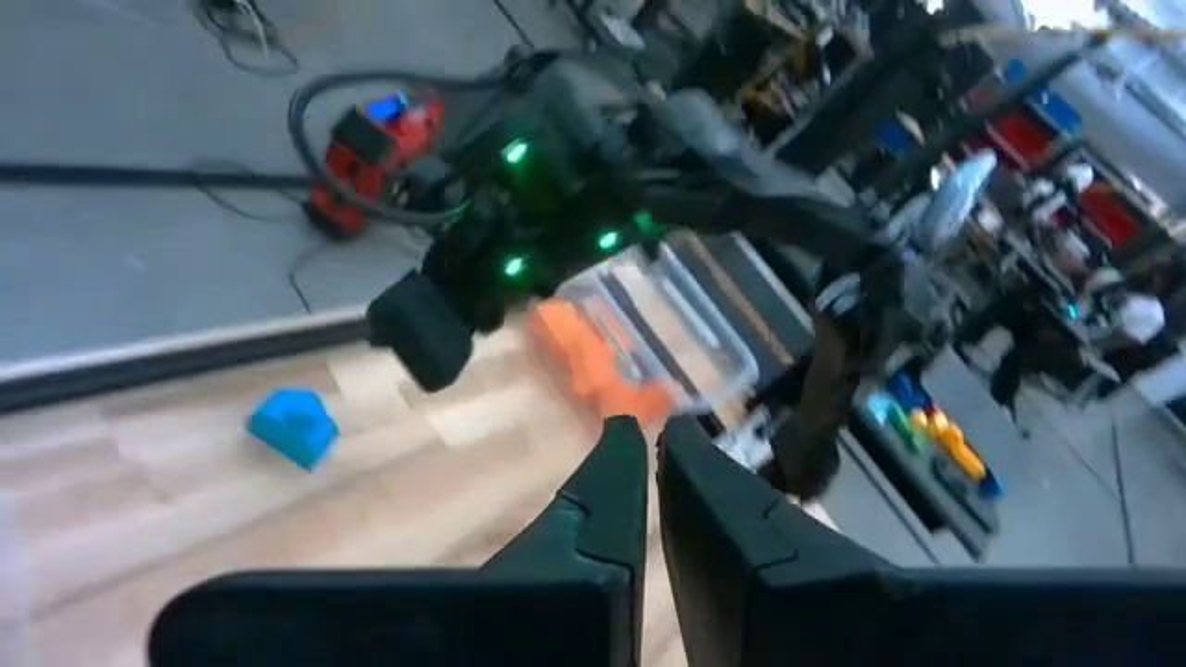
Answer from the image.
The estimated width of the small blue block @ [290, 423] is 60 millimetres.
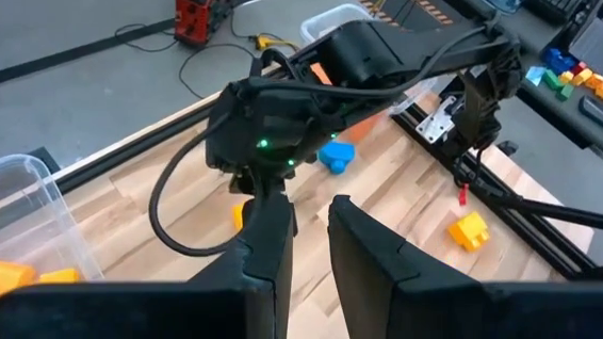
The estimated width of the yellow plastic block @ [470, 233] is 69 millimetres.
